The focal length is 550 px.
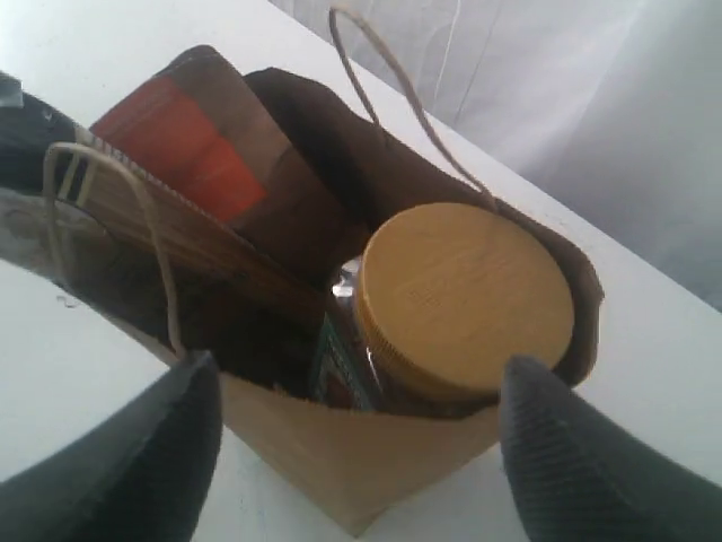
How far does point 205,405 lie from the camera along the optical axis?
0.100 meters

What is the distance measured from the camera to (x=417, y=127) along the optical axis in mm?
736

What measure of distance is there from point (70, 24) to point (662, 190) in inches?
30.68

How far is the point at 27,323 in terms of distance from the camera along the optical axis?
0.496 meters

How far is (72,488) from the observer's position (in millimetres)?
69

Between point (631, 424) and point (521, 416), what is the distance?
494mm

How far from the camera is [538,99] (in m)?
0.706

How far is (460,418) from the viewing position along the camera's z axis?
0.219 m

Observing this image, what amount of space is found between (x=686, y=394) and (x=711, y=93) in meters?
0.298

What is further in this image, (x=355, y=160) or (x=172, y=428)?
(x=355, y=160)

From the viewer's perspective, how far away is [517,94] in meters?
0.730

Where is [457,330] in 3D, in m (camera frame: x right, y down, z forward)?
(0.038, 0.033, 0.219)

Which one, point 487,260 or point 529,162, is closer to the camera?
point 487,260

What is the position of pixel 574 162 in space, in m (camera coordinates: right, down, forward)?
(0.271, -0.107, 0.705)

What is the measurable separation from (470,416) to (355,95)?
60.3 centimetres

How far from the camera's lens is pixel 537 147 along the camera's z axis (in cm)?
73.7

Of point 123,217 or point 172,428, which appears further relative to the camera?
point 123,217
